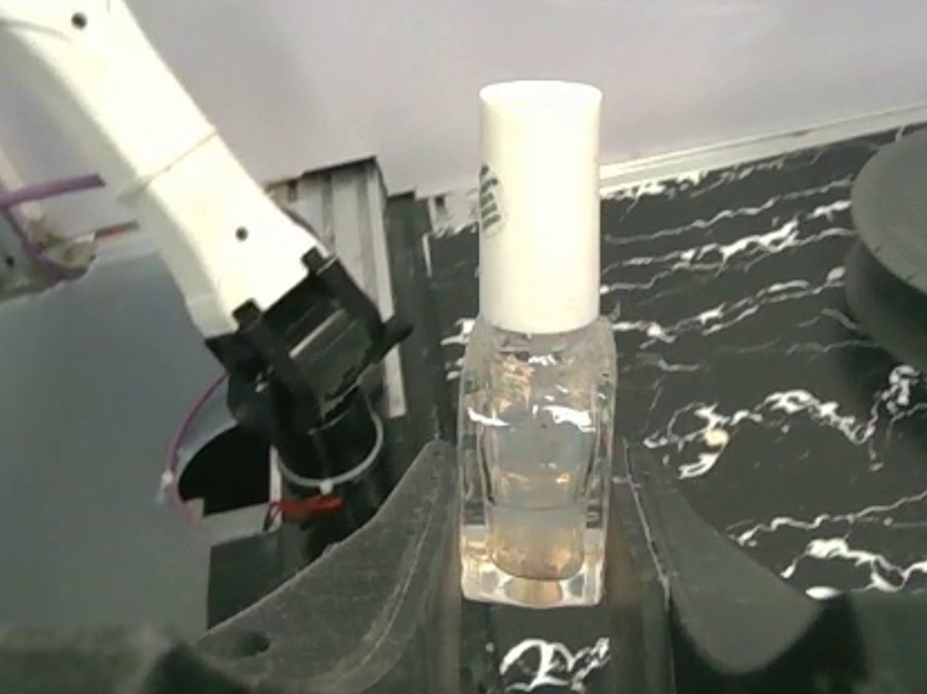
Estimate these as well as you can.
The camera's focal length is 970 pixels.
Suppose the image is mirrored top-to-bottom; is the cap @ (538,182) then positioned higher in it than the polish bottle @ (538,357)?
A. yes
B. no
-> B
Taking the top-left corner as the origin, which would have the minimum y pixel coordinate, the cap @ (538,182) or the polish bottle @ (538,357)?
A. the polish bottle
B. the cap
-> B
